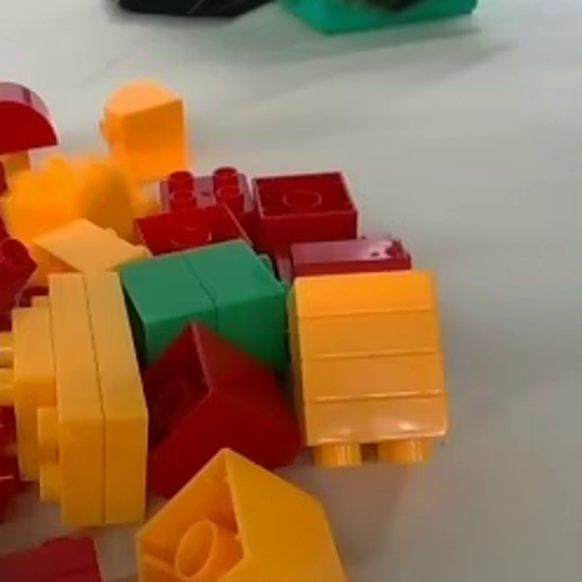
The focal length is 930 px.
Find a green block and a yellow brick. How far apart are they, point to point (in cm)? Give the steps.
Green block: at (212, 294), depth ≈ 22.3 cm
Yellow brick: at (362, 367), depth ≈ 20.5 cm
Difference across the image ≈ 3.7 cm
Depth difference = 22.3 - 20.5 = 1.8 cm
Total distance = √(difference across the image² + depth difference²) = √(3.7² + 1.8²) = 4.1 cm
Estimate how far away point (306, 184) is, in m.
0.28
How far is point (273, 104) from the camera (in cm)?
41.4
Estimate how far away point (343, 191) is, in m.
0.27
